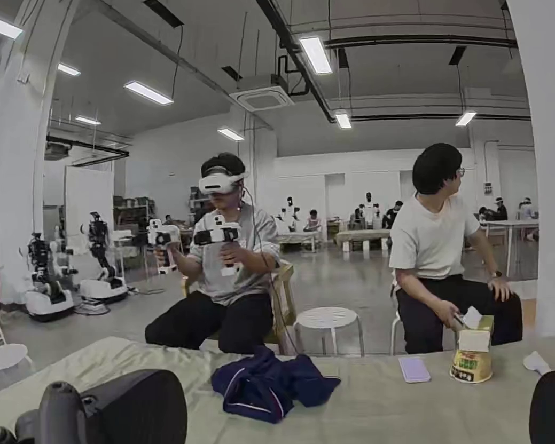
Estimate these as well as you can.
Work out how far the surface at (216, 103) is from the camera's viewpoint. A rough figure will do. 1014 centimeters
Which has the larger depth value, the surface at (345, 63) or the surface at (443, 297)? the surface at (345, 63)
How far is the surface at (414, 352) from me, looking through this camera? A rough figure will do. 107 centimeters
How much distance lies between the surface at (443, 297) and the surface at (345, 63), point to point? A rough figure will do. 832 centimeters
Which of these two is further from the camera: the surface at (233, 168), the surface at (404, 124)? the surface at (404, 124)
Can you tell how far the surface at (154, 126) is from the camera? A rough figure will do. 1169 centimeters
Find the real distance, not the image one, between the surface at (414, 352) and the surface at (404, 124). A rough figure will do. 911 centimeters
